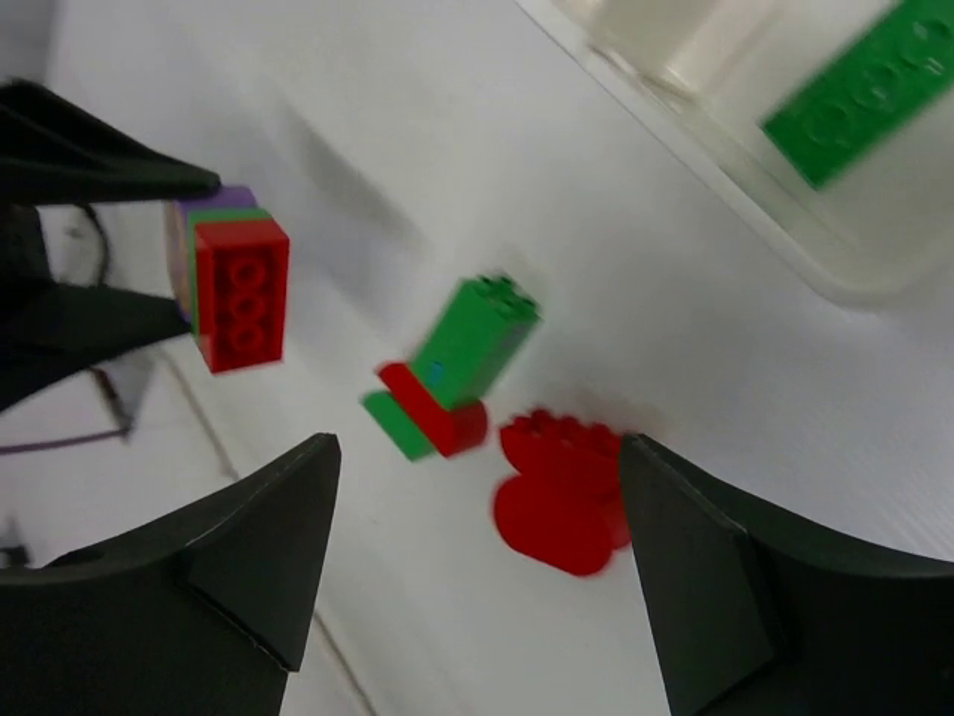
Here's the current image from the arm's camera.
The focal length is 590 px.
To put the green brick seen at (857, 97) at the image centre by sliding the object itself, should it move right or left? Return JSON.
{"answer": "left"}
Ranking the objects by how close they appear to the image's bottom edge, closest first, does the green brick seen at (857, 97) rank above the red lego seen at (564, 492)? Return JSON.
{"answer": "no"}
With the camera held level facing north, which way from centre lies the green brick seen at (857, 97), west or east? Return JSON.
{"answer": "east"}
